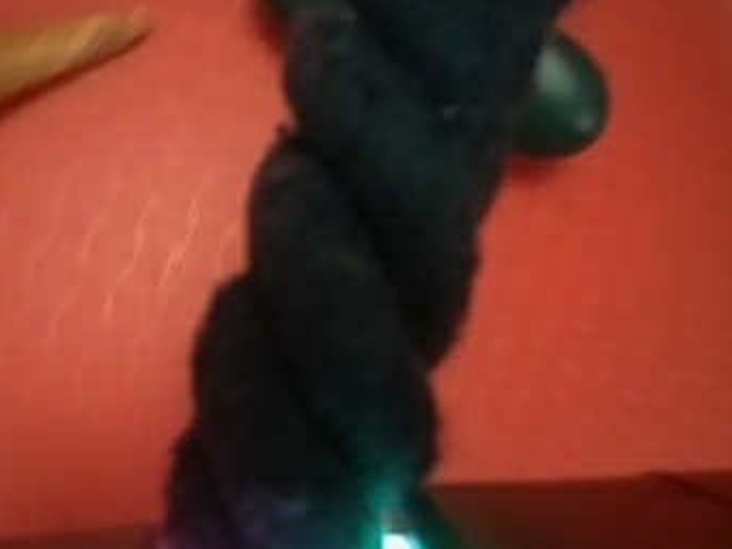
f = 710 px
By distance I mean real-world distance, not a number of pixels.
### How far from the spot at x=653, y=388 is the spot at x=720, y=343?
2.1 centimeters.

### Distance from camera to the spot at x=653, y=388: does it exceed 10 centimeters?
Yes.

### Check: the spot at x=634, y=287 nearer than 30 centimeters to camera?
Yes.

### Work out how far the spot at x=578, y=179 is from the spot at x=590, y=306.
2.8 centimeters.

### the depth at the spot at x=720, y=343?
16.9 centimeters.

### The spot at x=578, y=179 is how far from the camera?
16.4 centimeters.

### If I drew a straight line from the spot at x=496, y=252 to the spot at x=677, y=231, how long would it be?
4.5 centimeters.

